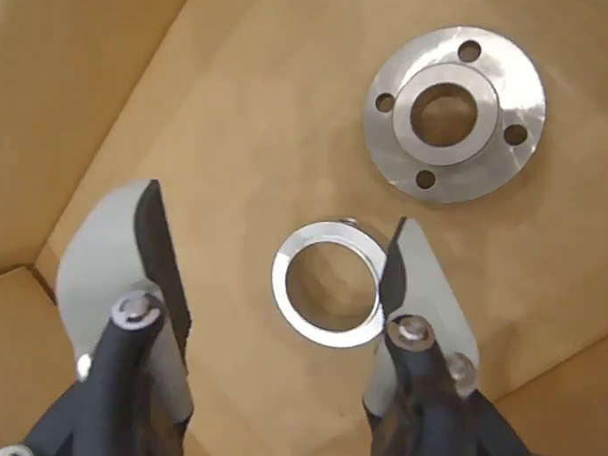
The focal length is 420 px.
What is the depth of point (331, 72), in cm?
15.8
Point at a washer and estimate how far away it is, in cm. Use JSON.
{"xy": [323, 231], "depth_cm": 15.8}
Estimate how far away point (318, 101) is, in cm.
16.2
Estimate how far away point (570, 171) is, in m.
0.129
